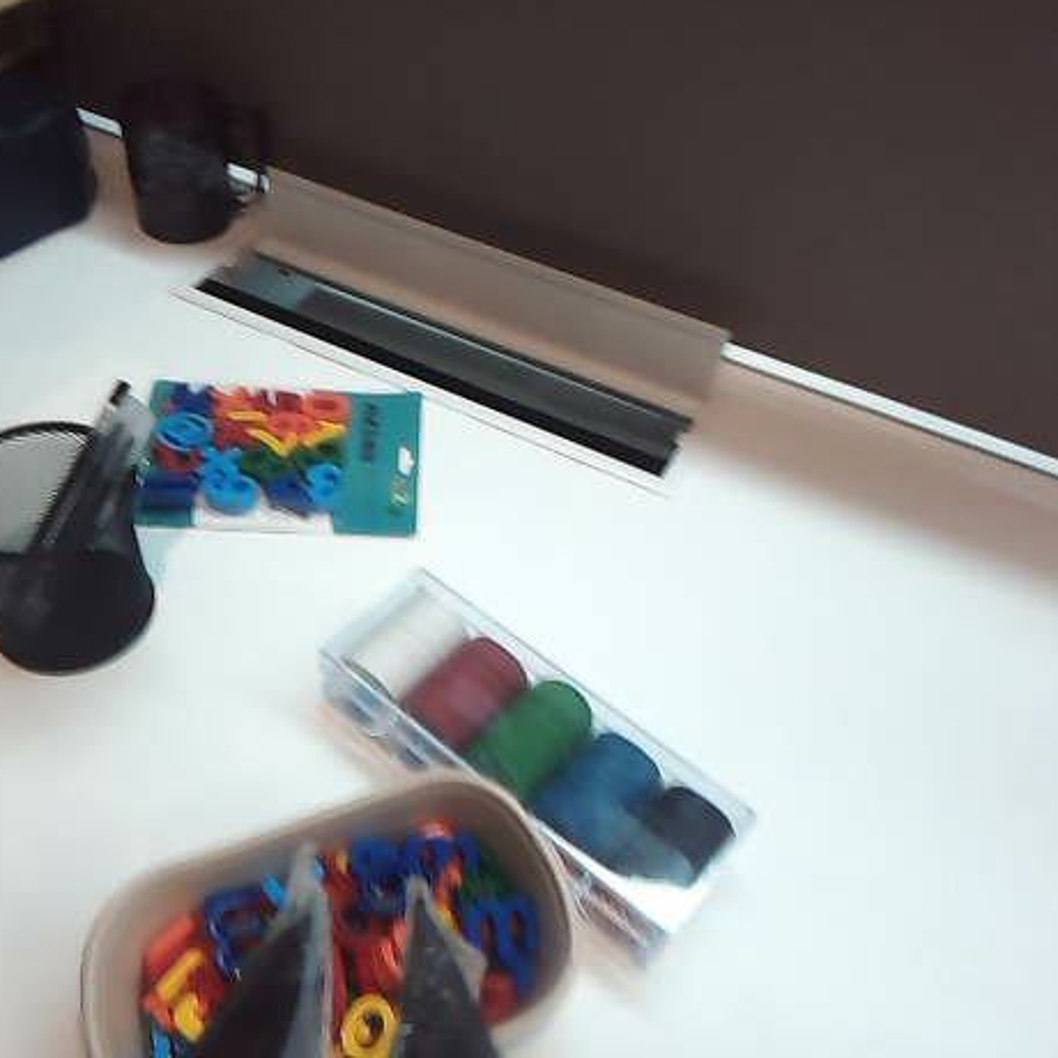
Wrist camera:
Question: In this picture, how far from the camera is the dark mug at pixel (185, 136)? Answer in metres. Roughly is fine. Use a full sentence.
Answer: The range from the camera to the dark mug at pixel (185, 136) is 0.76 metres.

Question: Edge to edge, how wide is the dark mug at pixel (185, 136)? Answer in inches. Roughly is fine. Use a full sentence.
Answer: The true width of the dark mug at pixel (185, 136) is 4 inches.

